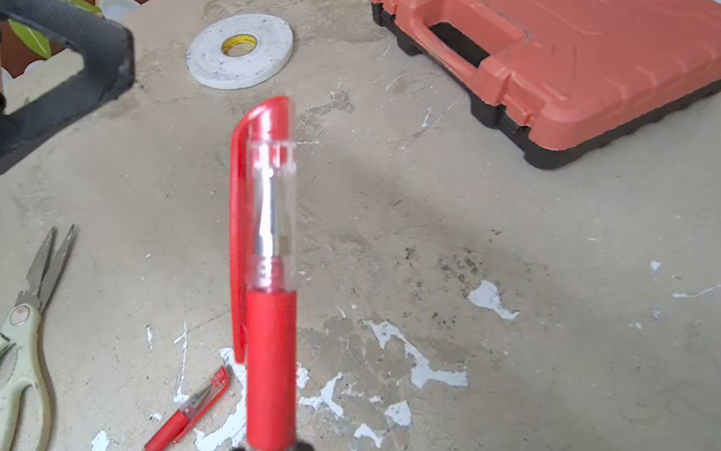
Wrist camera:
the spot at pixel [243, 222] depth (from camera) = 9.0 cm
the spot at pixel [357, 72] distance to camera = 47.7 cm
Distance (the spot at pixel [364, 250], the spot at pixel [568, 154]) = 16.8 cm
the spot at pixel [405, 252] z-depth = 35.5 cm
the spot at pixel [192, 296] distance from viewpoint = 32.8 cm
